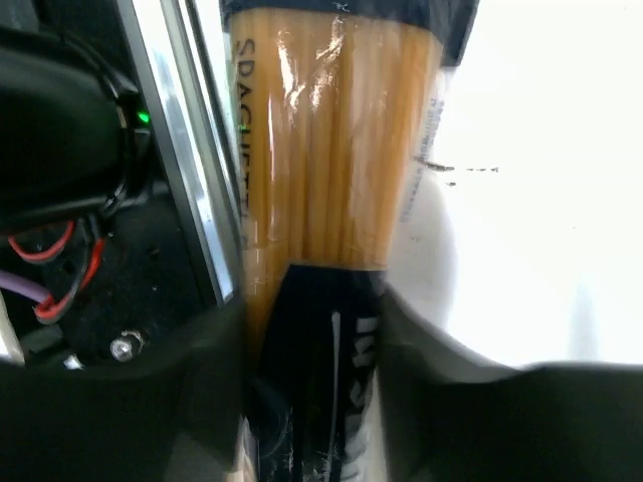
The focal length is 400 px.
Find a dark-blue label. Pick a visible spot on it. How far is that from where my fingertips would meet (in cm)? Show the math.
Where the fingertips would meet: pixel (314, 288), depth ≈ 14.9 cm
Dark-blue label: pixel (317, 355), depth ≈ 11.0 cm
Ahead = object depth - fingertip depth = 11.0 - 14.9 = -3.9 cm
Right of the fingertips ≈ 0.2 cm
Down from the fingertips ≈ 1.4 cm
Total distance = √(ahead² + right² + down²) = √((-3.9)² + 0.2² + 1.4²) = 4.1 cm
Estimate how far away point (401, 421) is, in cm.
8.0
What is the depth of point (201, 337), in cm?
9.0
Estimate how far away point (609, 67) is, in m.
0.118
